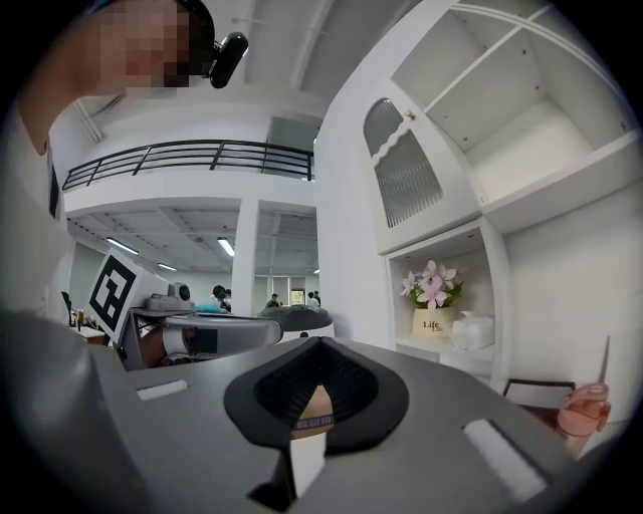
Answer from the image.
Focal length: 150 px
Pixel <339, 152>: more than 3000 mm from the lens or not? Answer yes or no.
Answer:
no
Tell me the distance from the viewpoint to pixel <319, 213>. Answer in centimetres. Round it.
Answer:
183 cm or so.
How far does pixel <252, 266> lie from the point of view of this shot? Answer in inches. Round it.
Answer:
Depth: 61 in.
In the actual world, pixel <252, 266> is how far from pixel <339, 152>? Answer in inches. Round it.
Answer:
About 59 in, straight-line.
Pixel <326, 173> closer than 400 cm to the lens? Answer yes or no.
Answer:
yes
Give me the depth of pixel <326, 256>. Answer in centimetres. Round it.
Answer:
160 cm, roughly.
